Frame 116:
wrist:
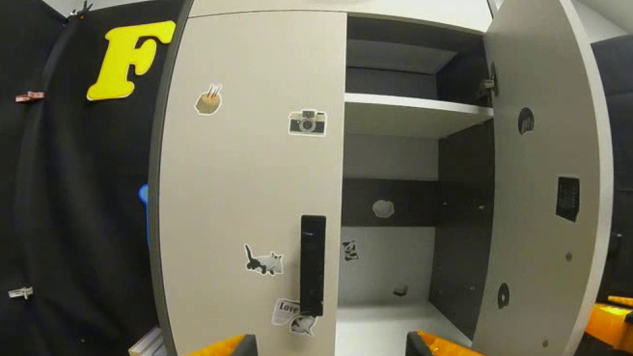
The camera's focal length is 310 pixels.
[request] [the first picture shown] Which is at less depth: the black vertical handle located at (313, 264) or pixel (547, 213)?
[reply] pixel (547, 213)
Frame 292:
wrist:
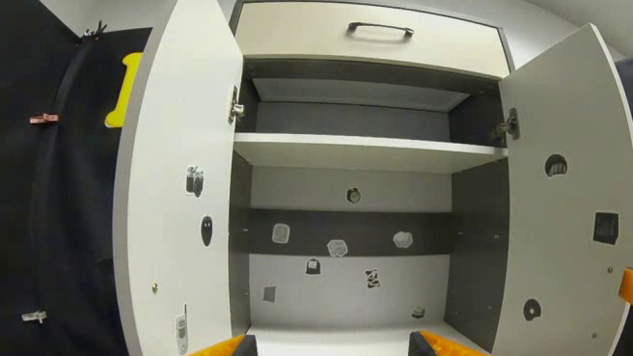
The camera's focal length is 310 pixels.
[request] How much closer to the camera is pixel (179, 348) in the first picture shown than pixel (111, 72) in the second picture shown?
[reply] 38.0 cm
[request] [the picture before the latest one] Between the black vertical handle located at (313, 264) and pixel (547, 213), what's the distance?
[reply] around 29.7 cm
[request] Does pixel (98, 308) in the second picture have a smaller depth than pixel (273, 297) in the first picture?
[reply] no
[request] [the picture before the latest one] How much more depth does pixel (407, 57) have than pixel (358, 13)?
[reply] around 18.1 cm
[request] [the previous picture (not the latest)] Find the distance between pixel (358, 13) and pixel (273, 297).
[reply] around 51.2 cm
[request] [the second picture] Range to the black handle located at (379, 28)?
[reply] around 51.7 cm
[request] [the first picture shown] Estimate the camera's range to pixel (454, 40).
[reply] around 47.5 cm
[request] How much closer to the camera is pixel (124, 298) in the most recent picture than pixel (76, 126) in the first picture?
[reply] 55.9 cm
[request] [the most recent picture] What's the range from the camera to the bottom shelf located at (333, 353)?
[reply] around 55.0 cm
